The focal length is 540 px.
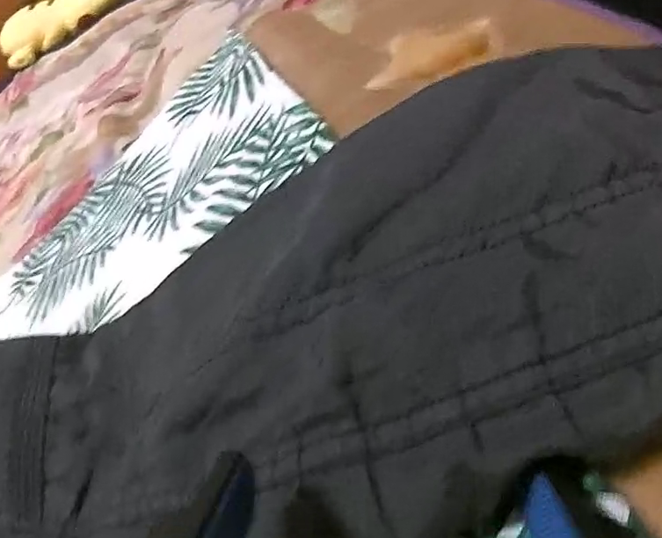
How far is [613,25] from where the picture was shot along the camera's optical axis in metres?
0.19

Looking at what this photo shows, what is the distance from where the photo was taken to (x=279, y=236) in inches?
6.98

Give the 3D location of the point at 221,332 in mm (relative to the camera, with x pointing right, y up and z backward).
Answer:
(-34, -19, -164)

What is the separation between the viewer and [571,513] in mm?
84

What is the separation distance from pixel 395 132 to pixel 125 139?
38.6 cm

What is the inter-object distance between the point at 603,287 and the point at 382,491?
69 mm

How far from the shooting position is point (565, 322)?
0.11m

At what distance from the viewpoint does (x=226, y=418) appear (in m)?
0.15

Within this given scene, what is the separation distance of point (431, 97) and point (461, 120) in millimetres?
17

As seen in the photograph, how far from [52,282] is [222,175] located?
0.616ft

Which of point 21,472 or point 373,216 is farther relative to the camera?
point 21,472

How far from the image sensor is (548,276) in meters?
0.12

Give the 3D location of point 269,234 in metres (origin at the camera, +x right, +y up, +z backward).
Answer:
(-0.021, 0.012, -0.183)

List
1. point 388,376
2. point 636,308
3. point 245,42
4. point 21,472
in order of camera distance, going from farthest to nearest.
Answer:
1. point 245,42
2. point 21,472
3. point 388,376
4. point 636,308

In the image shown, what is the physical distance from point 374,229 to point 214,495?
0.278 feet

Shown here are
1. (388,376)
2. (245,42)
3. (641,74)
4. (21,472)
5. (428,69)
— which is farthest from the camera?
(245,42)

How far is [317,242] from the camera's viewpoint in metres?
0.16

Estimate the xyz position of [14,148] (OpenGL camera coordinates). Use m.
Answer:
(-0.648, 0.258, -0.949)

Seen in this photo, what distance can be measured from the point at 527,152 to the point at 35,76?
55.22 inches

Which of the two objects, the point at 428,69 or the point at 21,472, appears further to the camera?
the point at 428,69

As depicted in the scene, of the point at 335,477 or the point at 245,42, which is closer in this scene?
the point at 335,477

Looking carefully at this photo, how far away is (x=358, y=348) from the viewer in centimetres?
13.2

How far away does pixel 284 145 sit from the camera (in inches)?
9.93
